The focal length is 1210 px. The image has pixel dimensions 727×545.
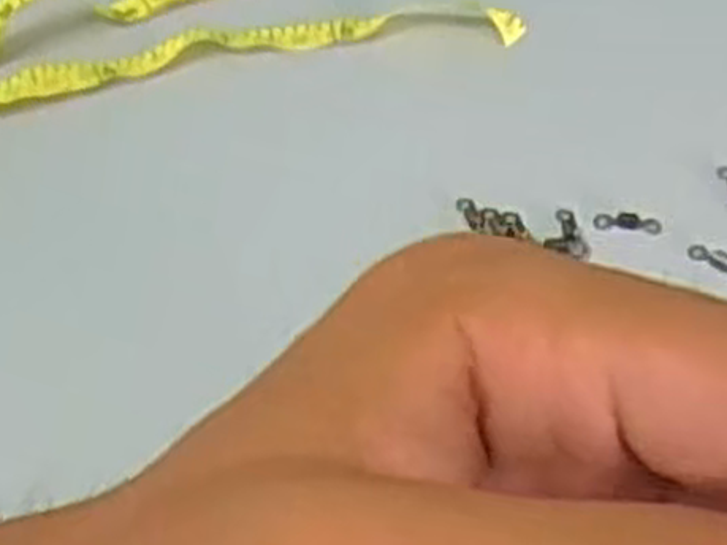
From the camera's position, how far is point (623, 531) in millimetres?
110

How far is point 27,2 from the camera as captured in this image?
31.4 cm

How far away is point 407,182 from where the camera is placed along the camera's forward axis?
603 millimetres

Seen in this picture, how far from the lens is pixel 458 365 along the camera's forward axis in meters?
0.142

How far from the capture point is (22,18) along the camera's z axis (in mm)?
314

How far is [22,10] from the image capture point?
0.313m

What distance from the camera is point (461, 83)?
1.986 feet

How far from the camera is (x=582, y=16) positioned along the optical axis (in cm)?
60.8

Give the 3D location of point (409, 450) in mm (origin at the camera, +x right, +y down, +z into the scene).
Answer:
(5, 20, 136)

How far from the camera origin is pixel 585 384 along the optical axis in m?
0.143
